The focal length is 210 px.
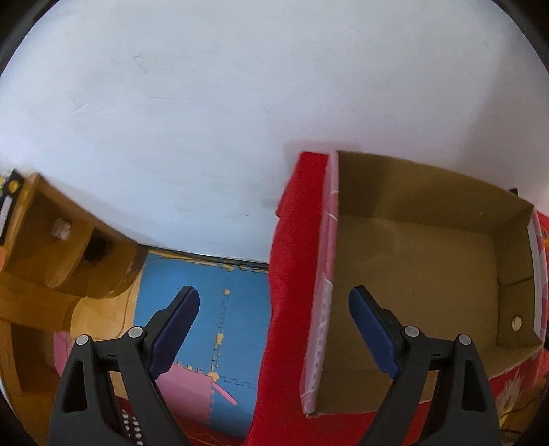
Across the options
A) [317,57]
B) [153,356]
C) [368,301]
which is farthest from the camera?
[317,57]

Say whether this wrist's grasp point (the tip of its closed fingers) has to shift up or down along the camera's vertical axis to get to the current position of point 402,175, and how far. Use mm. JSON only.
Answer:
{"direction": "up", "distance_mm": 84}

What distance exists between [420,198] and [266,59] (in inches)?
8.39

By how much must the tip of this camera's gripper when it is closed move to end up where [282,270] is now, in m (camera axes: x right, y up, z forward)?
(0.010, -0.010, 0.096)

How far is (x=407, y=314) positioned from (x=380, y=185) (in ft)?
0.459

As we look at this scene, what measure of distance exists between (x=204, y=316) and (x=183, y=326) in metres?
0.898

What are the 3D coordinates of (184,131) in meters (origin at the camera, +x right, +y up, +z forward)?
(-0.132, 0.144, 0.271)

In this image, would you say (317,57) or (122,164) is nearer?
(317,57)

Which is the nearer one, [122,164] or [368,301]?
[368,301]

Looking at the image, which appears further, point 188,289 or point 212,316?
point 212,316

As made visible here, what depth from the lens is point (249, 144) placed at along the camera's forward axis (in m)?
0.289

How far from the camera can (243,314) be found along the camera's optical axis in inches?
33.96

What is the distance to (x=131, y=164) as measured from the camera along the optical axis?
344 millimetres

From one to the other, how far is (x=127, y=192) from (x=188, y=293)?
1.662 feet

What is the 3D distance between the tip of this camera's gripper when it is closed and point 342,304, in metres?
0.104

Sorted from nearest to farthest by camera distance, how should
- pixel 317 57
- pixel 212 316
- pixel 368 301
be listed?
pixel 368 301 < pixel 317 57 < pixel 212 316

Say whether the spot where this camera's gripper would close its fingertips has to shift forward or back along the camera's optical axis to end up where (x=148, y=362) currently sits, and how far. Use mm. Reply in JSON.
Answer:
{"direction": "back", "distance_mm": 76}

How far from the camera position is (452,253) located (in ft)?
0.655

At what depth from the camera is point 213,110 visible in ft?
0.767

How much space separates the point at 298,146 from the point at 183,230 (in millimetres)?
525

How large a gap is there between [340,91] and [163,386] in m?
1.252

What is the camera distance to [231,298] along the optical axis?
2.939 feet

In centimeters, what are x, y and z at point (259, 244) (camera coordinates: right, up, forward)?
(-4.8, -4.9, 69.8)

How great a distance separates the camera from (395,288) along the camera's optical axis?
0.195 m

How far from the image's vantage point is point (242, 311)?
0.868 metres

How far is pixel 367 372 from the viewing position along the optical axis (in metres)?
0.161

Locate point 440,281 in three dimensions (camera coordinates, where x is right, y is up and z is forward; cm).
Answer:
(19.7, -6.2, 19.0)
